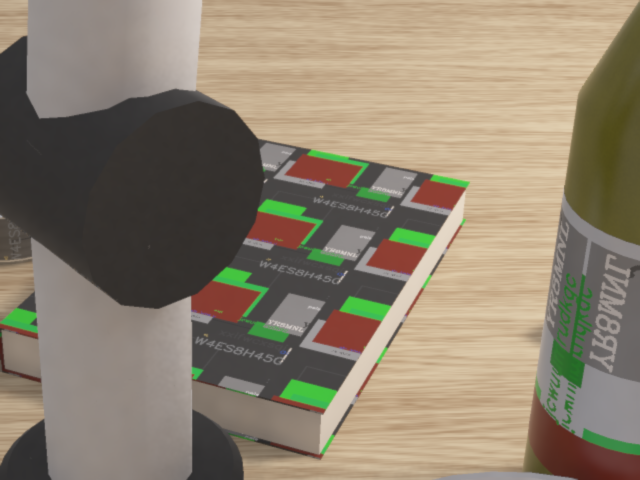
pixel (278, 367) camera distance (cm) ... 59.9
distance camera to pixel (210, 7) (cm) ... 106.8
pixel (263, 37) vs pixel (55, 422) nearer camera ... pixel (55, 422)
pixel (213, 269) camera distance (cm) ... 45.6
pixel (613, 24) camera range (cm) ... 107.3
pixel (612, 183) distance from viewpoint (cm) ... 45.2
